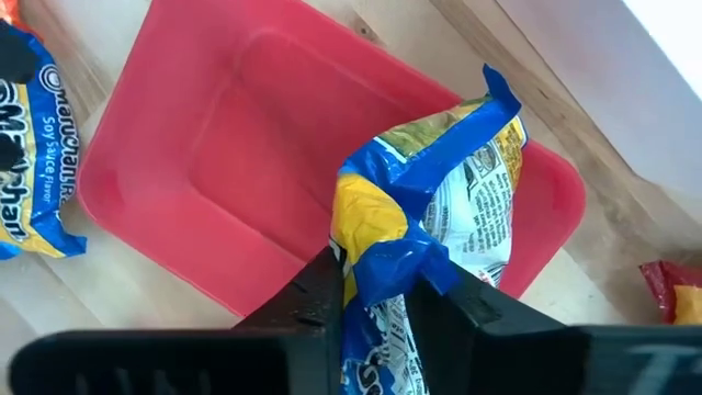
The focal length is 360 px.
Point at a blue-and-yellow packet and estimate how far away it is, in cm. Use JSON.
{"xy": [37, 122], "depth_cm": 19.7}
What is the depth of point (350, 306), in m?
0.084
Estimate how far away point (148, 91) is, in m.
0.206
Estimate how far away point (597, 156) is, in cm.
18.5
